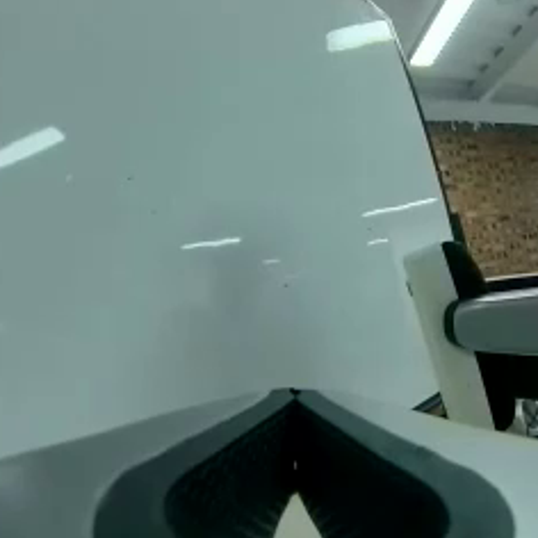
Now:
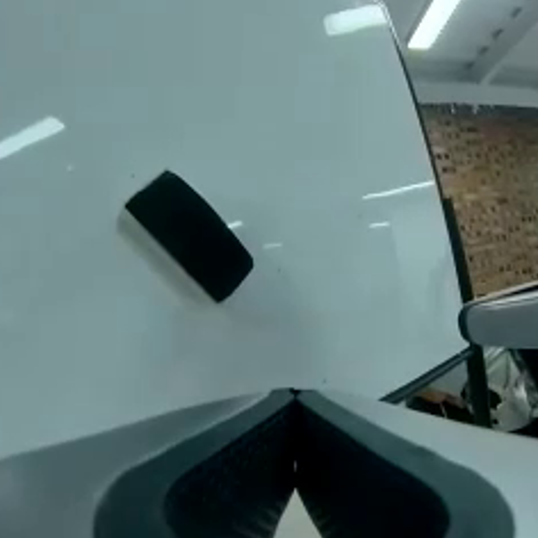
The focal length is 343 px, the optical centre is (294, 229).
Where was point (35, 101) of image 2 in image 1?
[37, 110]
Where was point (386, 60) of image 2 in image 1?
[391, 75]
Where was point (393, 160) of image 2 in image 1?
[395, 177]
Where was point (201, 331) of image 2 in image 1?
[198, 342]
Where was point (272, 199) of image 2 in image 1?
[274, 213]
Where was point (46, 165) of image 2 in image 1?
[45, 172]
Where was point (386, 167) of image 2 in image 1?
[388, 183]
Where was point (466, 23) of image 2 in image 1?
[467, 41]
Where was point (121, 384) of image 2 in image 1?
[115, 399]
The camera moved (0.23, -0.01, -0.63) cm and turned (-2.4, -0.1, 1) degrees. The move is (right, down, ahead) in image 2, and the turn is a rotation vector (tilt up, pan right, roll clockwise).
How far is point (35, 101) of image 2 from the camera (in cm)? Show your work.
Same point in image 1: (37, 110)
Lens distortion: too large to triangulate
Estimated depth ≈ 23.7 cm
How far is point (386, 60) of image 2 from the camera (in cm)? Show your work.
Same point in image 1: (391, 75)
Lens distortion: too large to triangulate
Estimated depth ≈ 76.3 cm
